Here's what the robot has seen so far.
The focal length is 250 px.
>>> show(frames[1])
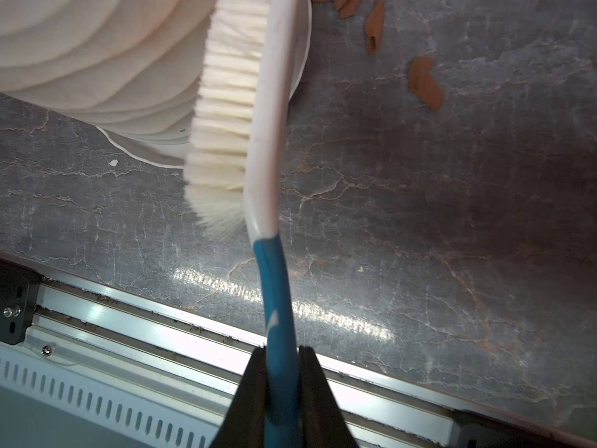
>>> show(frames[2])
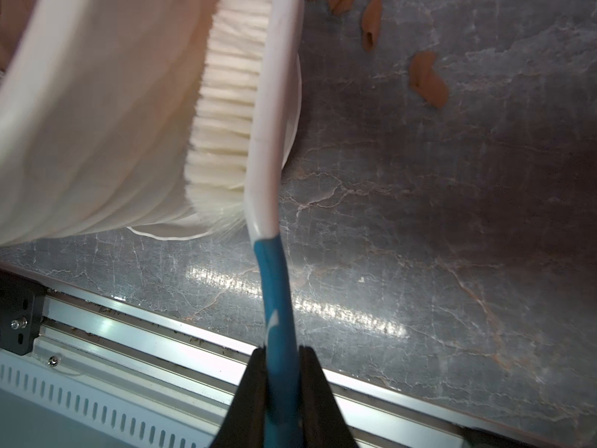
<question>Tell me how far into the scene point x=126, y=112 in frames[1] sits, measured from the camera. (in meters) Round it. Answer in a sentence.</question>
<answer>Relative to the camera, point x=126, y=112 in frames[1] sits at a depth of 0.13 m.</answer>
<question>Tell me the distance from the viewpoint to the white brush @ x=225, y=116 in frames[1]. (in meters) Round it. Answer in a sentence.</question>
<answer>In camera coordinates, the white brush @ x=225, y=116 in frames[1] has a depth of 0.09 m.</answer>
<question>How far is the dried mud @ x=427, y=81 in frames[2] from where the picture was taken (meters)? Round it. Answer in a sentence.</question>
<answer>The distance from the camera to the dried mud @ x=427, y=81 in frames[2] is 0.20 m.</answer>
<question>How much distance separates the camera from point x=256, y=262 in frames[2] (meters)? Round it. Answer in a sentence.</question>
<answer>The distance between the lens and point x=256, y=262 in frames[2] is 0.22 m.</answer>
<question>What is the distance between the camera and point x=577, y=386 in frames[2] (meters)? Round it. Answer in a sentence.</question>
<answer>The image puts point x=577, y=386 in frames[2] at a depth of 0.20 m.</answer>
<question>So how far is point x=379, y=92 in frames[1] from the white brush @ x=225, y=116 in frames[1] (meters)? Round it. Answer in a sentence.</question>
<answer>The actual distance between point x=379, y=92 in frames[1] and the white brush @ x=225, y=116 in frames[1] is close to 0.17 m.</answer>
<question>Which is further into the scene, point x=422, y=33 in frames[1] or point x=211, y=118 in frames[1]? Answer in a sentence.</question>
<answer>In terms of distance to the camera, between point x=422, y=33 in frames[1] and point x=211, y=118 in frames[1] the larger belongs to point x=422, y=33 in frames[1].</answer>
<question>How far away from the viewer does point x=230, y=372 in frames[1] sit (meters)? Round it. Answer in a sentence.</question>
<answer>Looking through the camera, point x=230, y=372 in frames[1] is about 0.23 m away.</answer>
